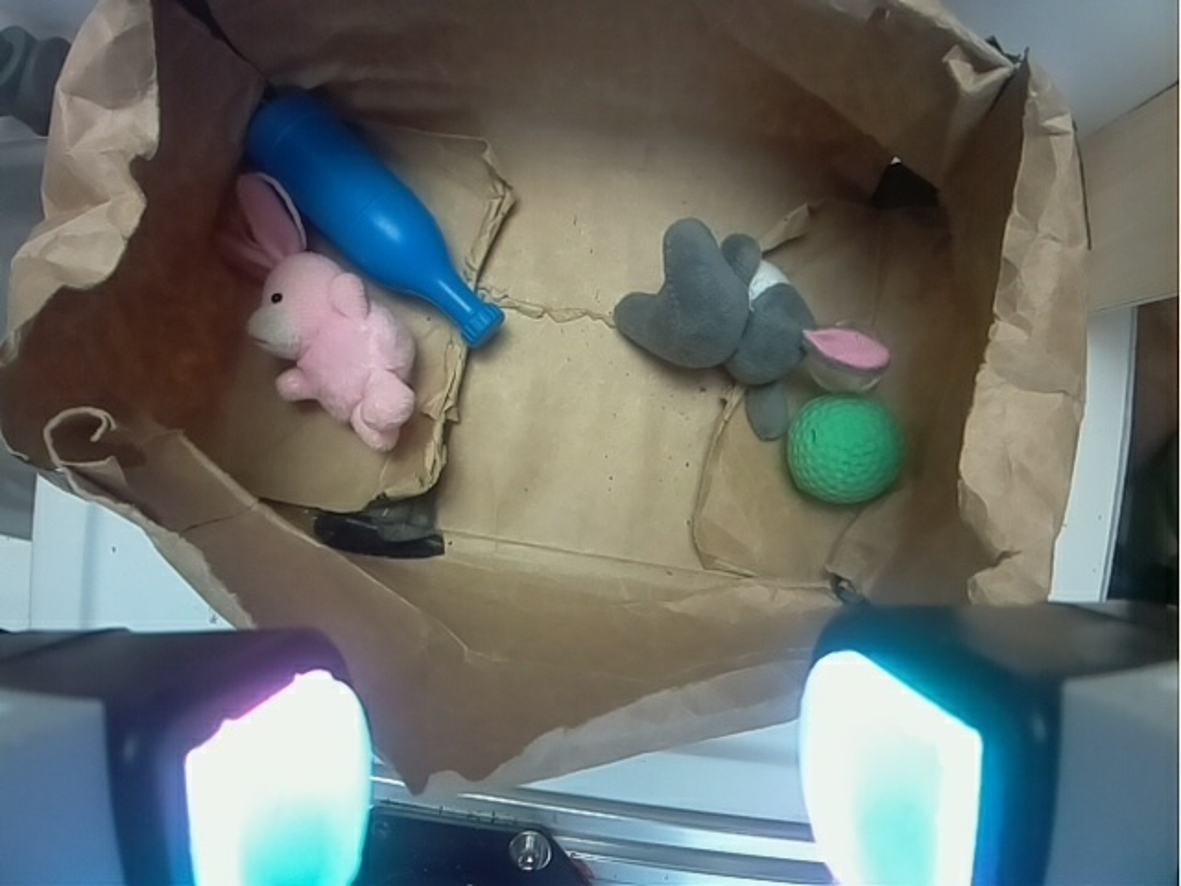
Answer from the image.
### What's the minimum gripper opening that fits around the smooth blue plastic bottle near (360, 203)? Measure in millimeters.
35 mm

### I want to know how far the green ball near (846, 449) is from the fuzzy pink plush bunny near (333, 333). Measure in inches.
7.3 in

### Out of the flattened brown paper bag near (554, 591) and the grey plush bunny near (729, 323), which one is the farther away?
the flattened brown paper bag

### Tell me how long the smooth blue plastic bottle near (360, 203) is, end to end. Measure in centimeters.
12.4 cm

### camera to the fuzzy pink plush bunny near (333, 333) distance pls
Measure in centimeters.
21.6 cm

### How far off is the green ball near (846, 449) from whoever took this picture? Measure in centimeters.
21.2 cm

